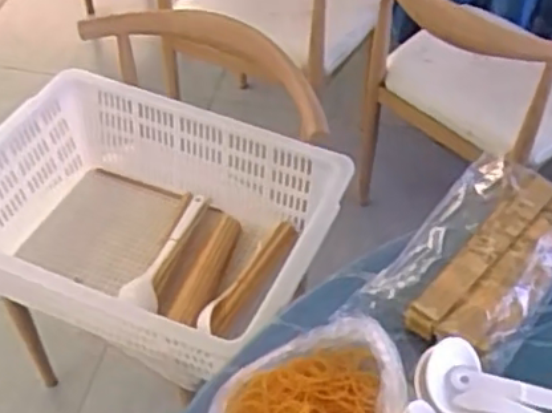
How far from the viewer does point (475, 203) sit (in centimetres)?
95.3

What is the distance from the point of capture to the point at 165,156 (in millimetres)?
1358

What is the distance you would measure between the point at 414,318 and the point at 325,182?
410mm

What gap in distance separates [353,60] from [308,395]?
104.3cm

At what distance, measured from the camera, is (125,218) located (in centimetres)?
136.1

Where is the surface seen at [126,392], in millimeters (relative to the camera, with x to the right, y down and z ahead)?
(-307, 383, 1588)

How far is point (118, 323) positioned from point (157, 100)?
15.99 inches

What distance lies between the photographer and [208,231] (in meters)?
1.317

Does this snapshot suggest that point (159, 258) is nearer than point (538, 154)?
Yes

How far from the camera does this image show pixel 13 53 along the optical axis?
87.32 inches

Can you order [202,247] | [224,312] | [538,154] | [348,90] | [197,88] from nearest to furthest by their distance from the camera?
[224,312], [202,247], [538,154], [348,90], [197,88]

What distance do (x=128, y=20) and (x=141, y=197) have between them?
307 millimetres

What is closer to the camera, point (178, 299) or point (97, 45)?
point (178, 299)

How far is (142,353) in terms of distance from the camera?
1.187 meters

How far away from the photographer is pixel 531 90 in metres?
1.417

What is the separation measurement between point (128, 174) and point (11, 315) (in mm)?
516

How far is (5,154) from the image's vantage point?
4.089ft

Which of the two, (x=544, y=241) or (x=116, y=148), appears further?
(x=116, y=148)

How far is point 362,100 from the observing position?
170.1cm

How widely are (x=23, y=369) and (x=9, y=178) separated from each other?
55.0cm

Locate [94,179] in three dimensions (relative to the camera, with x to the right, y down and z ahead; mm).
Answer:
(-329, -48, 1413)

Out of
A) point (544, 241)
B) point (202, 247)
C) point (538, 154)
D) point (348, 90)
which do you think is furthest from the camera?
point (348, 90)

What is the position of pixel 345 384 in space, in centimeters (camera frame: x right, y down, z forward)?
(7.3, 18.5, 79.2)
